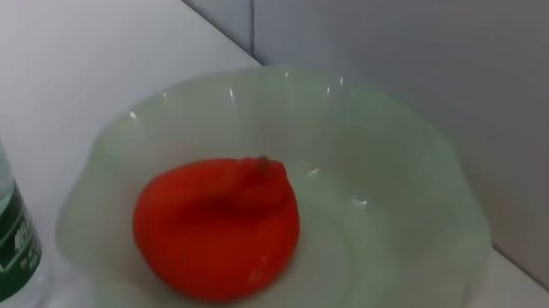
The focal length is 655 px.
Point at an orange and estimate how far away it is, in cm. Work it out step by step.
Position in the image: (217, 227)
Endpoints: (134, 234), (299, 227)
Apparent size = √((299 − 134)² + (234 − 227)²) = 165 px
Actual size ≈ 8.6 cm
Depth = focal length × actual size / apparent size = 655 × 8.6 / 165 = 34.1 cm
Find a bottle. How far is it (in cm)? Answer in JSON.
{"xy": [5, 250], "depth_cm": 30.2}
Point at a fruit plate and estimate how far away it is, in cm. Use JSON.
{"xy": [421, 262], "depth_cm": 37.3}
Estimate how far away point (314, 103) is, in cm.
41.3
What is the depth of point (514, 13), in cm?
31.4
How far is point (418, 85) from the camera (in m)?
0.387
